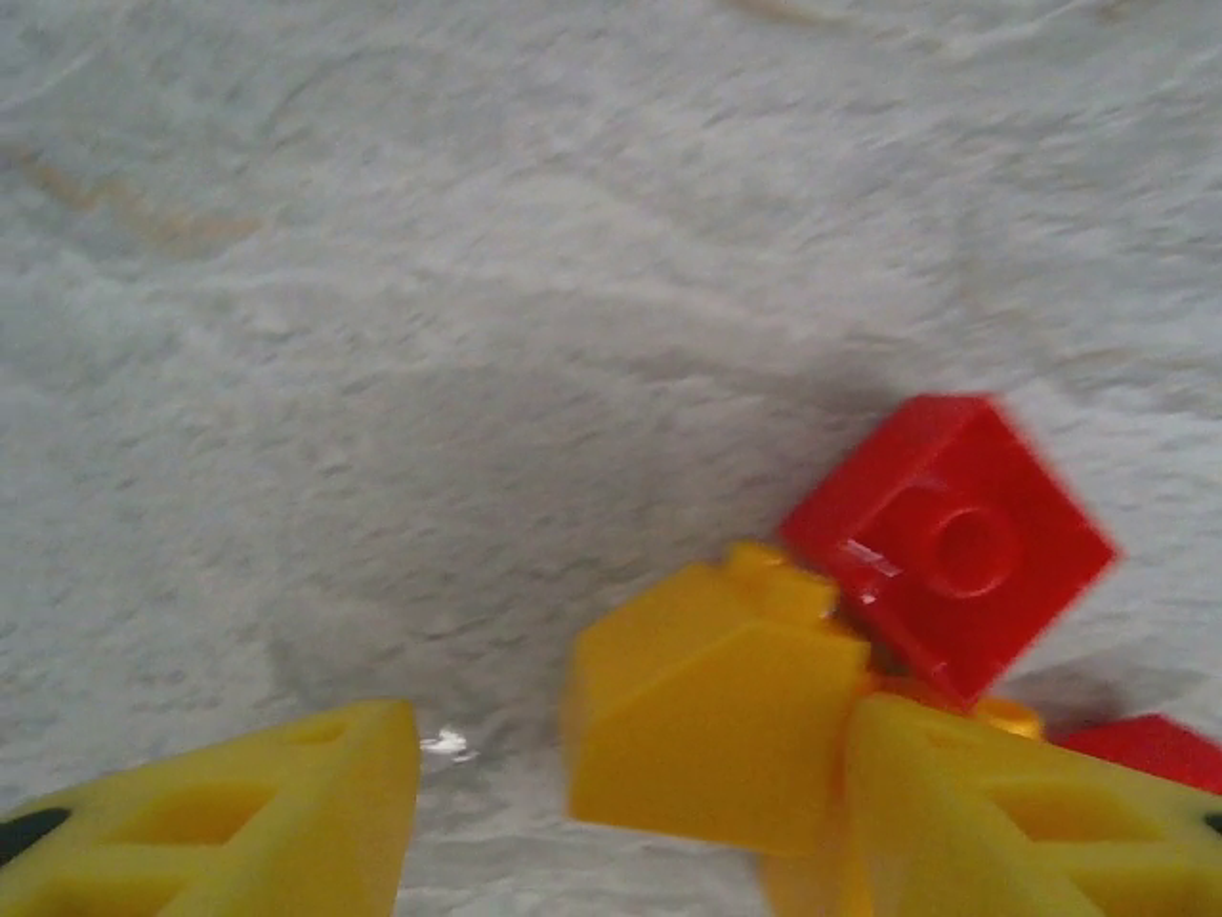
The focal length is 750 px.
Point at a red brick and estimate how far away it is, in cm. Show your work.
Pixel: (949, 545)
Edges: (860, 446), (1041, 632)
Apparent size = √((1041 - 860)² + (632 - 446)²) = 260 px
Real size ≈ 3.6 cm
Distance from the camera = focal length × real size / apparent size = 750 × 3.6 / 260 = 10.4 cm
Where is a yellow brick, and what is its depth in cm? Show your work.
Pixel: (716, 709)
Edges: (689, 838), (745, 545)
Apparent size = √((745 - 689)² + (838 - 545)²) = 298 px
Real size ≈ 4.0 cm
Distance from the camera = focal length × real size / apparent size = 750 × 4.0 / 298 = 10.1 cm
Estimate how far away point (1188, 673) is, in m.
0.135
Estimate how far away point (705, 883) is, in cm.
12.6
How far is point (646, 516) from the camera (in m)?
0.119
